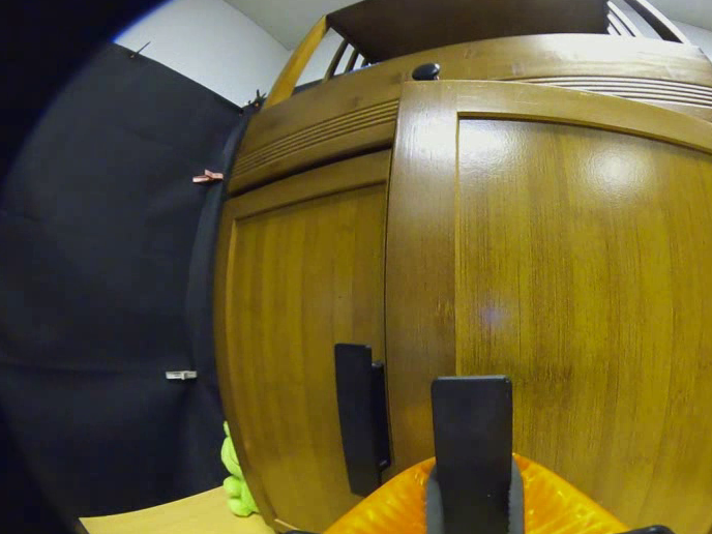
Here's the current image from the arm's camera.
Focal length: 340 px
Relative to point (649, 209), point (480, 102) is further back by four centimetres.
The camera is separated from point (310, 166) by thirty-five centimetres.
The distance between the lens and point (595, 190) is fifteen centimetres.
As the crow flies, point (580, 419) to point (523, 337) is seven centimetres.
Measured point to point, point (310, 166) and point (480, 102) are twenty-one centimetres apart.
A straight line from point (595, 190) to point (652, 388) would be fourteen centimetres long.
